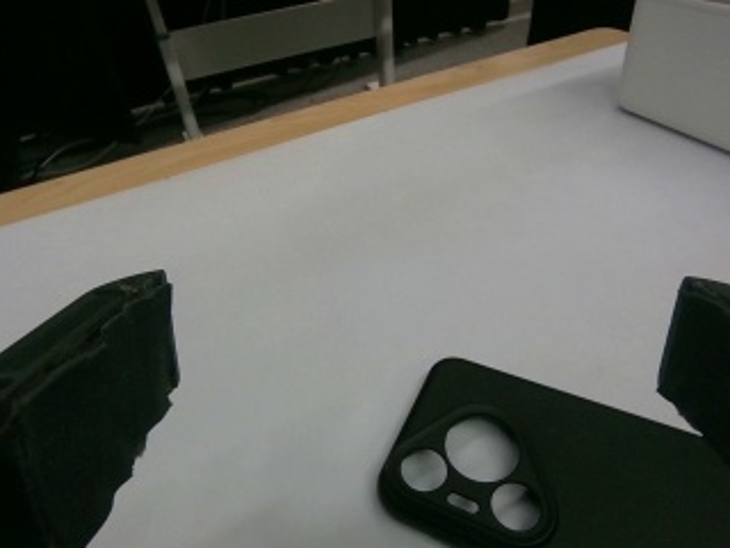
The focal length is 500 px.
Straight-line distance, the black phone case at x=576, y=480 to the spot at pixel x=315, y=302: 16 cm.
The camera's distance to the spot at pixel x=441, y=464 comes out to 19 cm.
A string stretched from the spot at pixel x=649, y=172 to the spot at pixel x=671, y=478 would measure 25 cm.
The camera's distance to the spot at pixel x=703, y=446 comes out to 19 cm.
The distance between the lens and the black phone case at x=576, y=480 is 18 cm.
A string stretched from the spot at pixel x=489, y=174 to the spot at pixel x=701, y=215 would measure 14 cm.
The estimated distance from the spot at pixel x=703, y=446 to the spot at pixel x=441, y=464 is 10 cm.
